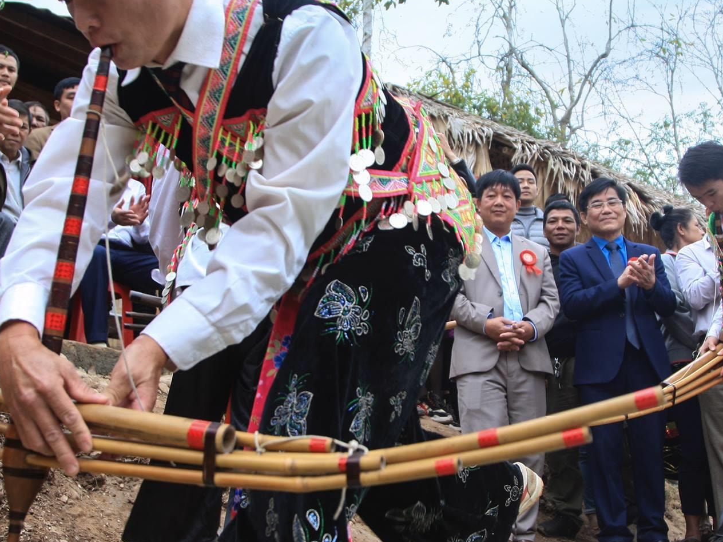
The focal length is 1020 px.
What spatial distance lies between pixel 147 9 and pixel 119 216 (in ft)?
11.6

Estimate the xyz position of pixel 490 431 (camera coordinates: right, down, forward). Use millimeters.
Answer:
(218, 271, 1719)

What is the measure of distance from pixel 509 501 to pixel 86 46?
639cm

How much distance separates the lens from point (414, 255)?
2.34 m

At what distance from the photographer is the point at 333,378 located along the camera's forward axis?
7.13 ft

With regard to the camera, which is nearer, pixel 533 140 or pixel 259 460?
pixel 259 460

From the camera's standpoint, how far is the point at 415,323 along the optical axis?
235cm

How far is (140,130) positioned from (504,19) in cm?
1898

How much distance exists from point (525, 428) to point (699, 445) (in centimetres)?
449

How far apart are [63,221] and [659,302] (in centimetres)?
405

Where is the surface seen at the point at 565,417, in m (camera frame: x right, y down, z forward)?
(0.34, 0.24, 1.67)

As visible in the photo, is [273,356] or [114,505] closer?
[273,356]

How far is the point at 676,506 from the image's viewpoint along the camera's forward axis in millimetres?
7082

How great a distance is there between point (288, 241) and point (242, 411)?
4.40ft

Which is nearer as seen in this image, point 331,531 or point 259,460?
point 259,460

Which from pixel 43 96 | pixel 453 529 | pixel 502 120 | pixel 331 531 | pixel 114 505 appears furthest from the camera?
pixel 502 120

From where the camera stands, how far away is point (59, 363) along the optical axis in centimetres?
180

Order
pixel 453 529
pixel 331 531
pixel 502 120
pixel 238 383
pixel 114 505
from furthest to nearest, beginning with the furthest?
pixel 502 120 → pixel 114 505 → pixel 238 383 → pixel 453 529 → pixel 331 531

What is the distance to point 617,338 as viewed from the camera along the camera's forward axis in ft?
17.9

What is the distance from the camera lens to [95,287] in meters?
5.91

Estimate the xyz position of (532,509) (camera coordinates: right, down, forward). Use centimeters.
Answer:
(88, 123, 524)

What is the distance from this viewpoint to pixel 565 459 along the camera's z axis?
237 inches

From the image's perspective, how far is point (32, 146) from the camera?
5964mm
